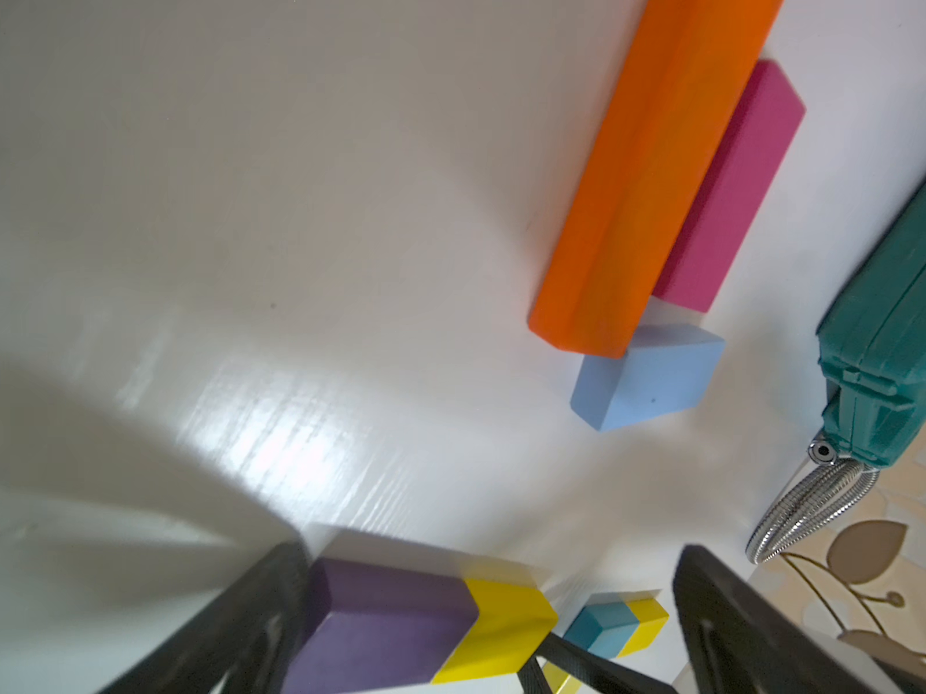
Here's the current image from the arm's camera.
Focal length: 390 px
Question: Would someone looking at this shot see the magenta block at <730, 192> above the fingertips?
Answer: Yes.

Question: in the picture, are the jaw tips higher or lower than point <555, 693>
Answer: The jaw tips are higher in the picture.

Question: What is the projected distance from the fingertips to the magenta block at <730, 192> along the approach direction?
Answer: The magenta block at <730, 192>: 5.3 cm.

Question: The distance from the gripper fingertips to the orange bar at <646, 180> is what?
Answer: Estimated at 9.3 cm.

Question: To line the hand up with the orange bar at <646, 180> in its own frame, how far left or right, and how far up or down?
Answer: Move the gripper 3.5 cm right and 8.0 cm up.

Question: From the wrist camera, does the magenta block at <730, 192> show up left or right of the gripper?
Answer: right

